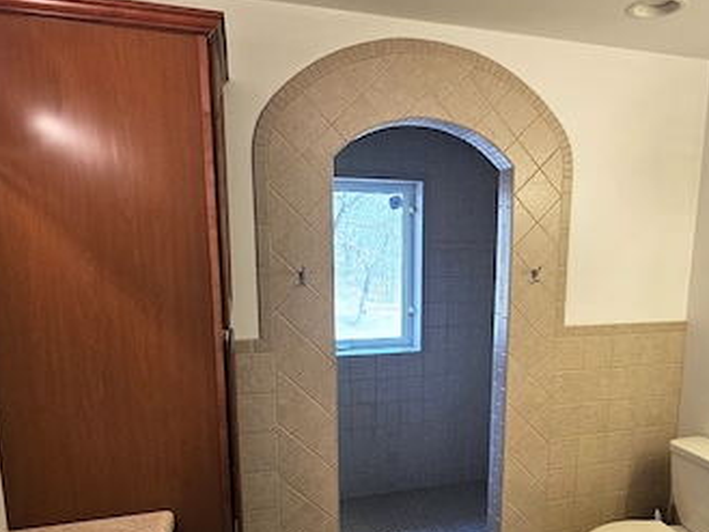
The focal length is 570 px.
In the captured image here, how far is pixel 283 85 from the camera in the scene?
2059mm

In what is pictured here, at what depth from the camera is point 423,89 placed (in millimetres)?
2152

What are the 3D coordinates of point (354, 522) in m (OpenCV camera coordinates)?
(0.01, 1.47, 3.09)

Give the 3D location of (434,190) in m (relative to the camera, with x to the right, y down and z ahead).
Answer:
(0.49, -0.42, 3.40)

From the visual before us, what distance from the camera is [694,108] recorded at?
2392 mm

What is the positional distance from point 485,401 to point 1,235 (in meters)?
2.84

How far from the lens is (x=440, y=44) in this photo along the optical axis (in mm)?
2171

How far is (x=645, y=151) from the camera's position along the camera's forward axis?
7.76 feet

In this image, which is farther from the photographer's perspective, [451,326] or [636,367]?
[451,326]

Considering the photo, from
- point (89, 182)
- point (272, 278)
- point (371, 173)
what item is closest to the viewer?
point (89, 182)

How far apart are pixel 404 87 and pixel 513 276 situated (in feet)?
2.73

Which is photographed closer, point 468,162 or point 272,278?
point 272,278

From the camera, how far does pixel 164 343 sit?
1.50 metres

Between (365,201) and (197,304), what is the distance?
6.68ft

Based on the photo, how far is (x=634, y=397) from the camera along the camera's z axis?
240 cm

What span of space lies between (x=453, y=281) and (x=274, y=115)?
1767 mm

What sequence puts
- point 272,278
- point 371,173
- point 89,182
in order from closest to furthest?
1. point 89,182
2. point 272,278
3. point 371,173

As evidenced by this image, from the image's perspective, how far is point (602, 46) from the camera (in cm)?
231

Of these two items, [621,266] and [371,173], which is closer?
[621,266]

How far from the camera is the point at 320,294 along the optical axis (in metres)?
2.09

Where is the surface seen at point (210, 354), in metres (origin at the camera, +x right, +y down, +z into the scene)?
(-0.36, 0.24, 1.52)

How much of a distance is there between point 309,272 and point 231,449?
0.72m

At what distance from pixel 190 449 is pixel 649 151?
213cm
